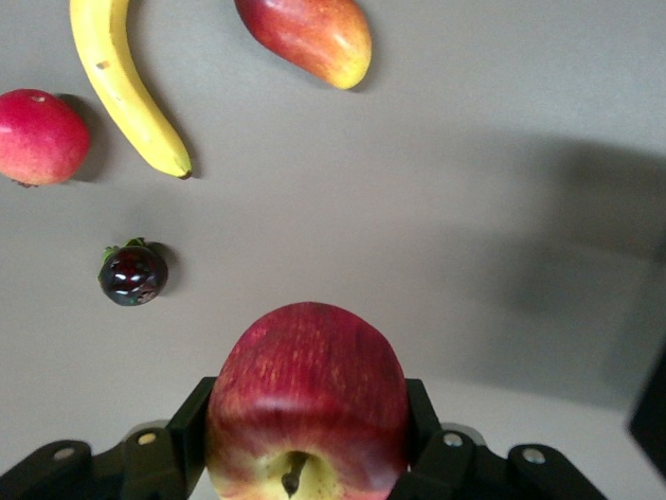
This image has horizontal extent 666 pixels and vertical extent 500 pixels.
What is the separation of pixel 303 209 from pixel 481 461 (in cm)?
31.0

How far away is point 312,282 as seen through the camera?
0.421m

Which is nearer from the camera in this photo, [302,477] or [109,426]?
[302,477]

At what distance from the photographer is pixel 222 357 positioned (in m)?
0.464

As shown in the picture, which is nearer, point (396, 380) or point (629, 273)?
point (396, 380)

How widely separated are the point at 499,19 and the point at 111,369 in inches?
21.14

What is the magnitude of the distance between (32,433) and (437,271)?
0.558m

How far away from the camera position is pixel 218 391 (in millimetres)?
129

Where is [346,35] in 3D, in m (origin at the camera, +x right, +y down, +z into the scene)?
(0.010, -0.156, 0.297)

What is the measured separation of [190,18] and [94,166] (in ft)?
0.553

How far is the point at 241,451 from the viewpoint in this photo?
0.117 m

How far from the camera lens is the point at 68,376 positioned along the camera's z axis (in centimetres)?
49.5

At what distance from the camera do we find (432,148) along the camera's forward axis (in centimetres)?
36.5

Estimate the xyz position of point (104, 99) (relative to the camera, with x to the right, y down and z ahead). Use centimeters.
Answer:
(-18.9, -12.5, 34.0)

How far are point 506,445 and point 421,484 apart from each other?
1.513ft

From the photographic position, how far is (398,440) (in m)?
0.120

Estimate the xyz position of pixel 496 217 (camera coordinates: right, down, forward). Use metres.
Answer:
(0.152, -0.030, 0.381)

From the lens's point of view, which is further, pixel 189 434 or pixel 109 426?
pixel 109 426

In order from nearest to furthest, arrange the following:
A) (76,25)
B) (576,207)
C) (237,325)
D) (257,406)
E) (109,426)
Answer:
(257,406) < (76,25) < (576,207) < (237,325) < (109,426)

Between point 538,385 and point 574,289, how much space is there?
0.380ft

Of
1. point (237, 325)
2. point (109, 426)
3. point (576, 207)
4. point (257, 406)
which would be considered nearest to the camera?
point (257, 406)

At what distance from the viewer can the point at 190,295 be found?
440mm

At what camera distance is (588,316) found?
405 millimetres
